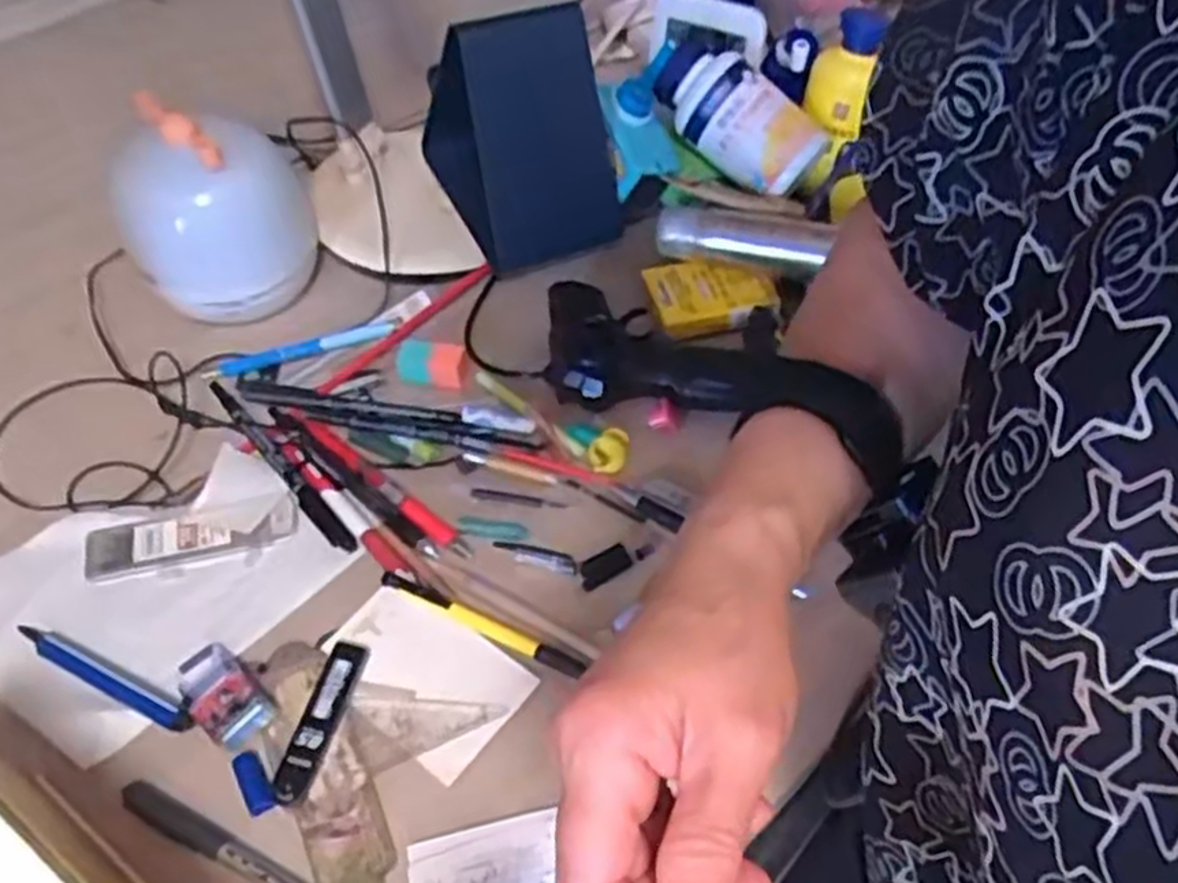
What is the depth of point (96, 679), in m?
0.47
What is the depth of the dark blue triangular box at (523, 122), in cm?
63.8
